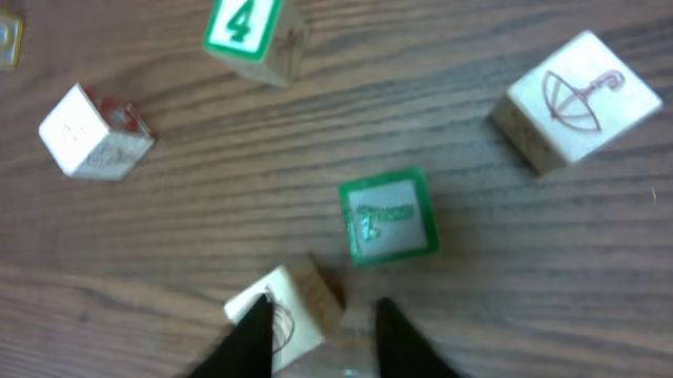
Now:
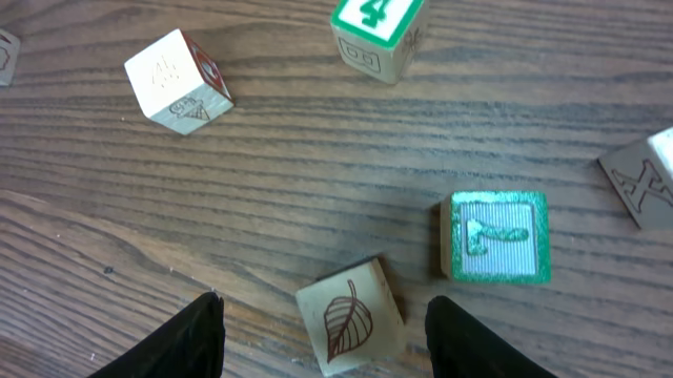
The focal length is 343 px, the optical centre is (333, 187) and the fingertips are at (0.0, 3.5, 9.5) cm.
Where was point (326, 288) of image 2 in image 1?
[249, 296]
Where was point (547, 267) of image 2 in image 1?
[435, 235]
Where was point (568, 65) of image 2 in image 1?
[447, 28]
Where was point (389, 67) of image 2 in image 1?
[274, 74]
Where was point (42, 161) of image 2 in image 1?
[4, 233]
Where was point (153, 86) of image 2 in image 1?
[66, 146]
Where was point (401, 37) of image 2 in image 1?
[268, 45]
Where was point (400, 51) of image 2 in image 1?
[275, 58]
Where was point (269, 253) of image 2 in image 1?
[215, 272]
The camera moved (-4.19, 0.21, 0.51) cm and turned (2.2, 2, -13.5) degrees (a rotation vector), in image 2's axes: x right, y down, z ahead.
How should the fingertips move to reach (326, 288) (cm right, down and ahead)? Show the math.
Same point in image 1: (249, 296)
Lens distortion: small
With the camera's turn undone = (249, 296) rotated by (-2.2, -2, 13.5) degrees = (210, 287)
Disparity in x = 210 - 326 = -116 px
Pixels from centre = 210 - 333 = -123 px
Depth = (focal length · move right - pixels from centre · move ahead) / disparity = (343 · (-4.19) - (-123) · 0.51) / (-116) = (-1437.17 - (-62.73)) / (-116) = -1374.44 / (-116) = 11.8 cm
Right of the camera = (x - centre x) · depth / focal length = (326 - 333) · 11.8 / 343 = -0.2 cm
Down from the camera = (y - centre y) · depth / focal length = (288 - 187) · 11.8 / 343 = 3.5 cm
From the fingertips = (right, down, depth) - fingertips = (-0.2, 3.5, 11.8) - (0.0, 3.5, 9.5) = (-0.2, 0.0, 2.3) cm
Between the fingers? no
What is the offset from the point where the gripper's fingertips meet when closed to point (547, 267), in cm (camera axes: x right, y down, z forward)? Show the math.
Same point in image 1: (435, 235)
Lens distortion: small
With the camera's turn undone = (435, 235) rotated by (-2.2, -2, 13.5) degrees = (407, 269)
Disparity in x = 407 - 547 = -140 px
Pixels from centre = 407 - 333 = 74 px
Depth = (focal length · move right - pixels from centre · move ahead) / disparity = (343 · (-4.19) - 74 · 0.51) / (-140) = (-1437.17 - 37.74) / (-140) = -1474.91 / (-140) = 10.5 cm
Right of the camera = (x - centre x) · depth / focal length = (547 - 333) · 10.5 / 343 = 6.6 cm
Down from the camera = (y - centre y) · depth / focal length = (267 - 187) · 10.5 / 343 = 2.4 cm
From the fingertips = (right, down, depth) - fingertips = (6.6, 2.4, 10.5) - (0.0, 3.5, 9.5) = (6.6, -1.1, 1.0) cm
Between the fingers? no
